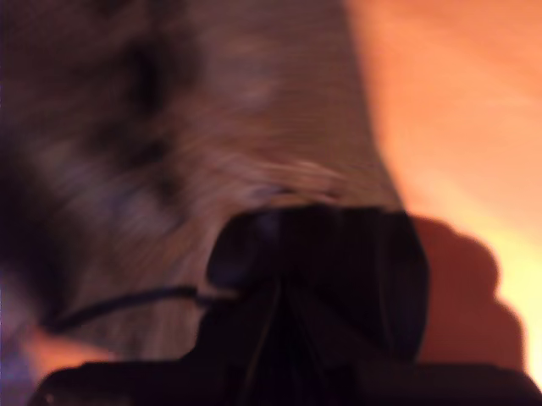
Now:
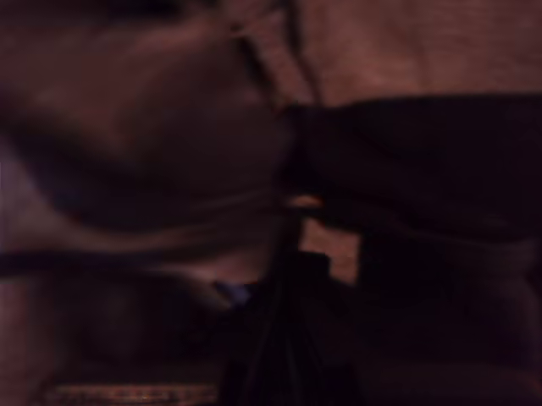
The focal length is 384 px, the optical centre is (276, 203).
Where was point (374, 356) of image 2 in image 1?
on the gripper
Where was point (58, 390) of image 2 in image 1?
on the gripper
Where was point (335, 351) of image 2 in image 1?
on the gripper
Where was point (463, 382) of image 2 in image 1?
on the gripper
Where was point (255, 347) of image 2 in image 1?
on the gripper
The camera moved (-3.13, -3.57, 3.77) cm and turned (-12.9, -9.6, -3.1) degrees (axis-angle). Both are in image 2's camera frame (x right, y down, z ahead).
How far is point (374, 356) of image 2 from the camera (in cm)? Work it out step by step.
Same point in image 1: it moves with the camera, so can't triangulate
Depth ≈ 8.0 cm
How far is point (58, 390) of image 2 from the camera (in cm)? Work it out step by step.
Same point in image 1: it moves with the camera, so can't triangulate
Depth ≈ 5.3 cm
